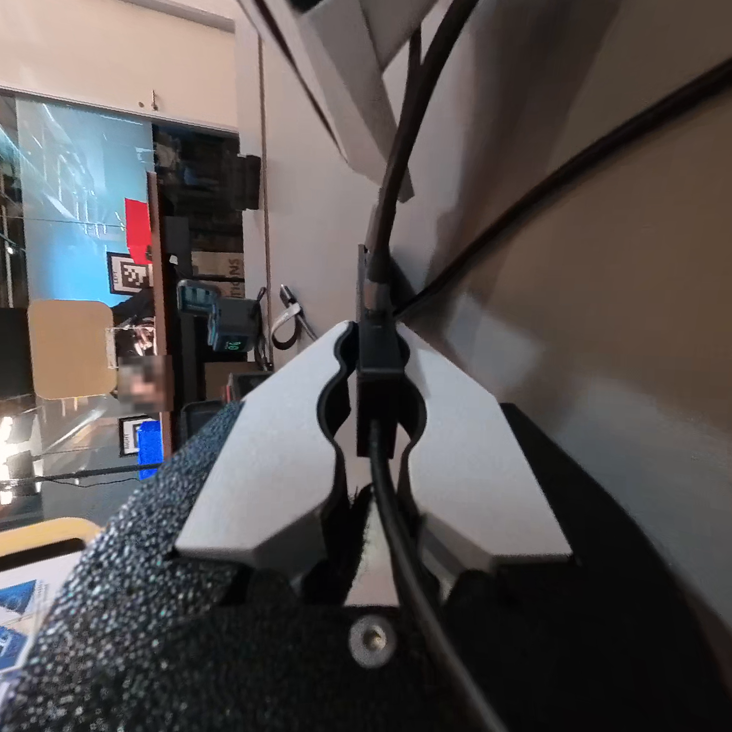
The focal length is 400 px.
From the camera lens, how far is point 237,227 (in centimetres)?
382.7

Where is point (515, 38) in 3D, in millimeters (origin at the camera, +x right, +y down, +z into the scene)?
(43, -93, 112)

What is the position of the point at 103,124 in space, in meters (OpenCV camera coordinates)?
(-2.176, -2.005, 3.301)

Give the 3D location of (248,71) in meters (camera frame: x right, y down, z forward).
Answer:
(-0.143, -0.359, 0.483)

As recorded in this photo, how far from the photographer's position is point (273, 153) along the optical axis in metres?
0.386

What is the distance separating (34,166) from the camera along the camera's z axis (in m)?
3.125

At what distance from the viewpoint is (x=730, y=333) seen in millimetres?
72

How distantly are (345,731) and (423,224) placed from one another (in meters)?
0.153

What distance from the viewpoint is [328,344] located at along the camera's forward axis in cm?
11.7

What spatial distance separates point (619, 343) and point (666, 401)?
16 mm

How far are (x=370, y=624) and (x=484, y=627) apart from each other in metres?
0.015

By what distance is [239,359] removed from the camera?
1.881 meters

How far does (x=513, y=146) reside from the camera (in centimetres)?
11.5

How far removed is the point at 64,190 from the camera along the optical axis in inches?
126.20

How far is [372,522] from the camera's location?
0.218 meters

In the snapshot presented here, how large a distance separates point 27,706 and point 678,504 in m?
0.110

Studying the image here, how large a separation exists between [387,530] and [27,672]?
5.3 centimetres
